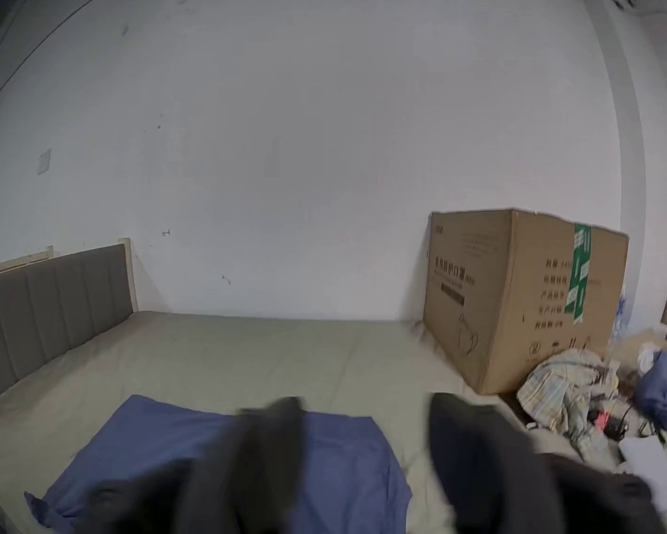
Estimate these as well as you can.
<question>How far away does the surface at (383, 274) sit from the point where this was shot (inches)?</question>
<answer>46.1 in, roughly.</answer>
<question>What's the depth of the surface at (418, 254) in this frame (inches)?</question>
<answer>It's about 45.3 in away.</answer>
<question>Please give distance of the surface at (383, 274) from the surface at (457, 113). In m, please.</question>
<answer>About 0.842 m, straight-line.</answer>
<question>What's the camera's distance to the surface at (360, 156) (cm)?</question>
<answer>108.8 cm.</answer>
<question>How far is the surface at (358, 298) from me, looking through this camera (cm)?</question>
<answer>I'd estimate 118.9 cm.</answer>
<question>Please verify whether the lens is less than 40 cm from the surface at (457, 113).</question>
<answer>no</answer>
